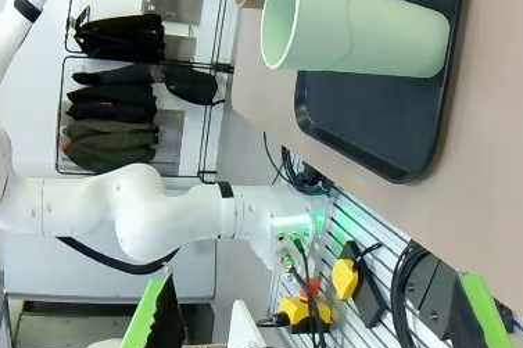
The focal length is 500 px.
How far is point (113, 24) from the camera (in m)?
3.74
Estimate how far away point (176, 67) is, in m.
4.05
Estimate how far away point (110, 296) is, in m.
3.99
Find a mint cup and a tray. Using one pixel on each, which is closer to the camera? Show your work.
Mint cup: pixel (325, 24), depth ≈ 38.5 cm
Tray: pixel (380, 121), depth ≈ 55.5 cm
Compare the depths: 38.5 < 55.5
Answer: mint cup
